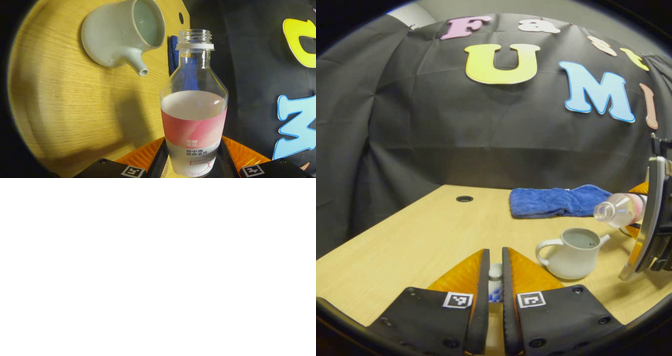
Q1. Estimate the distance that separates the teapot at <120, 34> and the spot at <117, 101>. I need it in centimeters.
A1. approx. 11.6 centimetres

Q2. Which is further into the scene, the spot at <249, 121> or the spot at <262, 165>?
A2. the spot at <249, 121>

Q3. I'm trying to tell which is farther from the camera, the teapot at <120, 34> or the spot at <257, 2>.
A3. the spot at <257, 2>

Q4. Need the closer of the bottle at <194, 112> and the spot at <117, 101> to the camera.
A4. the bottle at <194, 112>

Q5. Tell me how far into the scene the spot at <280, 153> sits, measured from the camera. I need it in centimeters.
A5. approx. 27.0 centimetres

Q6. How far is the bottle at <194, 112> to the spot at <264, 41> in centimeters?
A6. approx. 53.2 centimetres

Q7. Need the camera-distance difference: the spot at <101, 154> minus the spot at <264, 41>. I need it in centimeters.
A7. approx. -20.9 centimetres

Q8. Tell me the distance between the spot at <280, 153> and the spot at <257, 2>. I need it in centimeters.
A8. approx. 82.7 centimetres

